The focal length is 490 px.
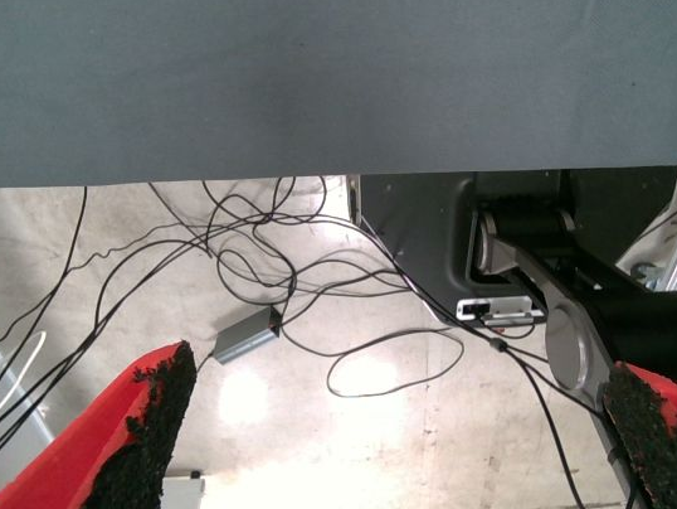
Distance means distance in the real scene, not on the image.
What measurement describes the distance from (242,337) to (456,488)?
119.8 centimetres

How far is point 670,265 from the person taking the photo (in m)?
1.28

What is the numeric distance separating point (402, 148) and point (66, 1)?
159 millimetres

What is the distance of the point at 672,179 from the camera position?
877mm

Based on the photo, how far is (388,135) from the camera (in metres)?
0.24

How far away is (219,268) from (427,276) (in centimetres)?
61.2

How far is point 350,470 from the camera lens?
1.89m

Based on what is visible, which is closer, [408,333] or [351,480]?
[408,333]

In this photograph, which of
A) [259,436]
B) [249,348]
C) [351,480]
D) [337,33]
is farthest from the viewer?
[351,480]

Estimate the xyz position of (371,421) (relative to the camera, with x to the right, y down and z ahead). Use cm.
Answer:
(11.8, 58.6, 171.8)

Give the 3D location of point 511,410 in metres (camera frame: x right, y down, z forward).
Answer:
(0.610, 0.548, 1.699)

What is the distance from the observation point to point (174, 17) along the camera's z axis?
209mm

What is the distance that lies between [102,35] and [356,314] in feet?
4.14

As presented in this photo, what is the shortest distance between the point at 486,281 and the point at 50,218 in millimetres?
1066

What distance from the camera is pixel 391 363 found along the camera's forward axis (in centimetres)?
155.5

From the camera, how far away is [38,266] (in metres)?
1.33

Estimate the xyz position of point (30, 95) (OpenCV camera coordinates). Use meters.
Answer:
(-0.140, -0.073, 0.226)

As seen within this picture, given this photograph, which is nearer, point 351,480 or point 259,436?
point 259,436

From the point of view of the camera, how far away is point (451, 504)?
2.06 metres

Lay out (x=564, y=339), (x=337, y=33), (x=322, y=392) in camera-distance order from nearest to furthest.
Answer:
(x=337, y=33)
(x=564, y=339)
(x=322, y=392)

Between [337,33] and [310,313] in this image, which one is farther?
[310,313]

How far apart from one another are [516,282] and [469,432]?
1.11 m

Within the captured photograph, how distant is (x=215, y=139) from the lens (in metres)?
0.24
